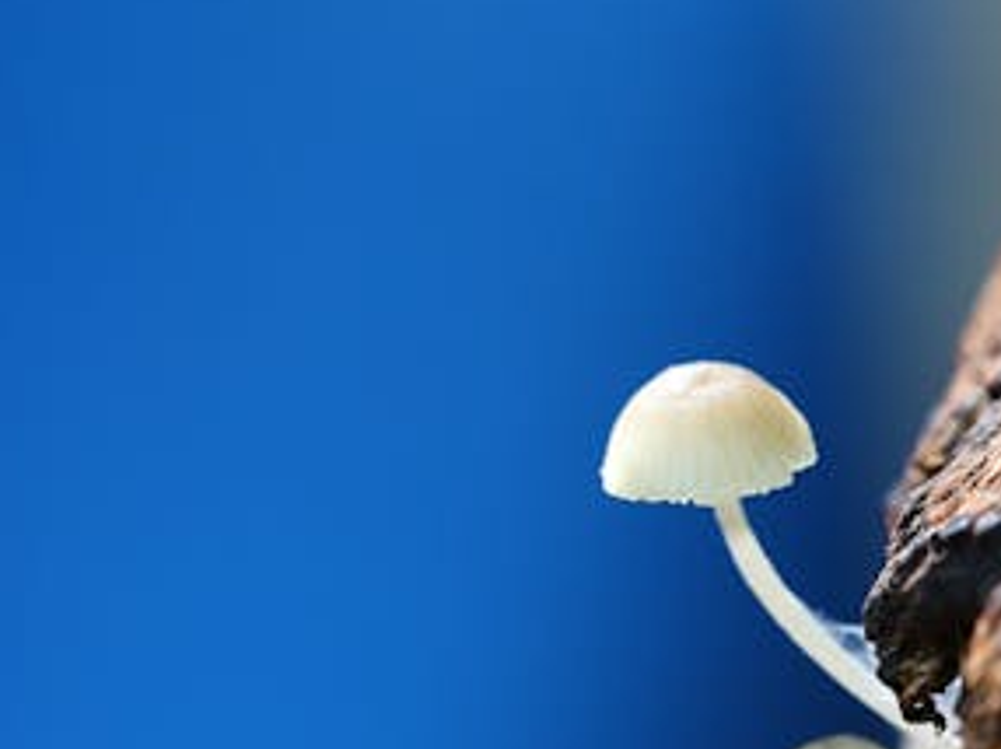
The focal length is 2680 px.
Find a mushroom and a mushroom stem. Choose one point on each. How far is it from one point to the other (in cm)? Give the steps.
Mushroom: pixel (719, 474), depth ≈ 11.5 cm
Mushroom stem: pixel (803, 617), depth ≈ 12.5 cm
Gap across the image ≈ 0.8 cm
Depth gap = 12.5 - 11.5 = 1.0 cm
Distance = √(gap across the image² + depth gap²) = √(0.8² + 1.0²) = 1.3 cm
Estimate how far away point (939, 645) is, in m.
0.100
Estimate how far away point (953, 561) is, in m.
0.099
